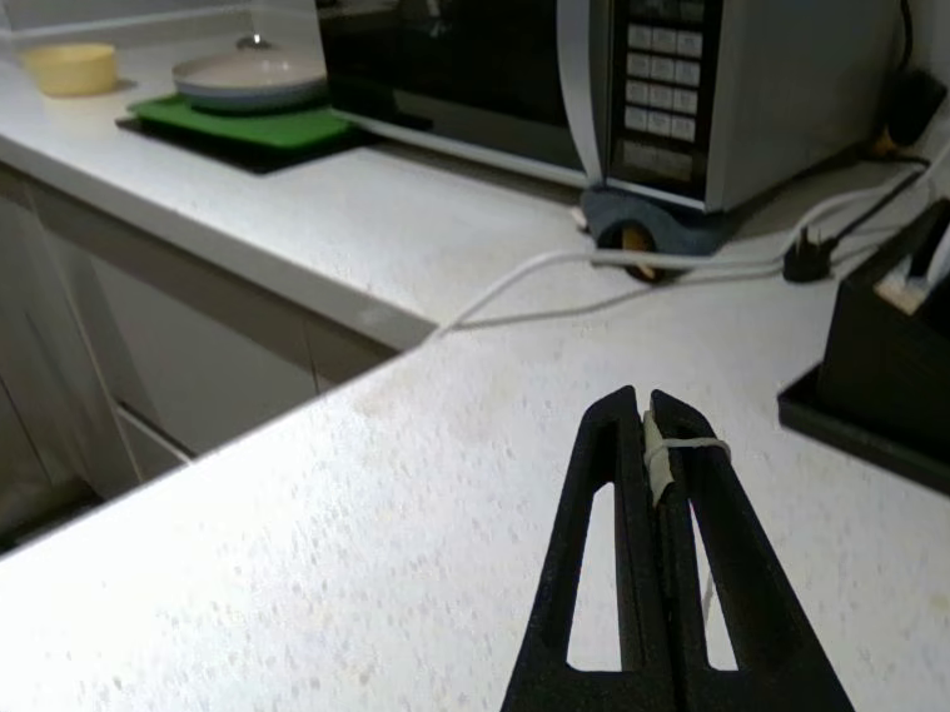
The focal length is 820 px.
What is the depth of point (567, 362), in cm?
52.2
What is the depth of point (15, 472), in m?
1.489
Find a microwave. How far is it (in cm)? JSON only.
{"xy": [680, 101], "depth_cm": 60.5}
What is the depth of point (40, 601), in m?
0.355
